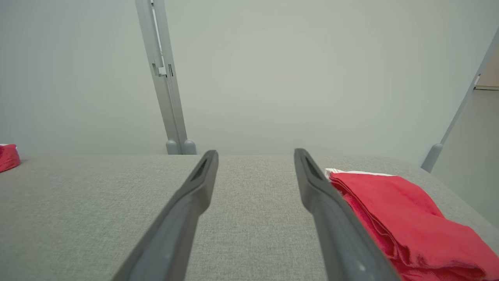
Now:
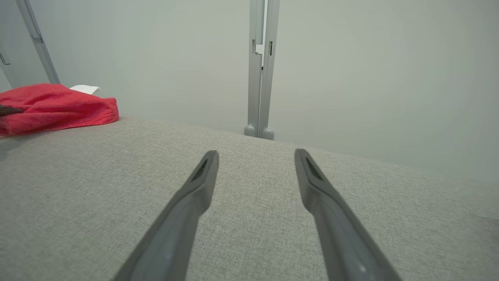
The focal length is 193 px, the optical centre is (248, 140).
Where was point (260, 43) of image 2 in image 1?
[161, 65]
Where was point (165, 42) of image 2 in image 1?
[64, 73]
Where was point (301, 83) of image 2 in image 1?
[206, 97]
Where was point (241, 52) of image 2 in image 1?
[144, 76]
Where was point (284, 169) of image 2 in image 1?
[173, 181]
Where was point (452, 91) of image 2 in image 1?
[318, 88]
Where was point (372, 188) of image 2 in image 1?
[238, 180]
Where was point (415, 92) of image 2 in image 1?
[293, 93]
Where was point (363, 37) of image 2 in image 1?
[244, 55]
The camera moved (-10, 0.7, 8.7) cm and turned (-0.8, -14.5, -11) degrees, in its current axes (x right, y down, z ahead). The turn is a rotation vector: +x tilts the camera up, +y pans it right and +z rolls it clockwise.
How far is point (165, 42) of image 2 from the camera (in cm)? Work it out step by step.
Match in image 1: (64, 73)
Lens distortion: too large to triangulate
Depth by eye: about 63.0 cm
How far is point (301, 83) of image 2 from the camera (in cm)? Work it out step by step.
Match in image 1: (206, 97)
Lens distortion: small
Without the rotation = (206, 97) rotated by (0.8, 14.5, 11) degrees = (264, 92)
Disparity in x = 264 - 301 = -37 px
Pixels from centre = 264 - 248 = 16 px
Depth = (focal length * move right - pixels from centre * move ahead) / disparity = (193 * (-10) - 16 * 8.7) / (-37) = (-1930 - 139.2) / (-37) = -2069.2 / (-37) = 55.9 cm
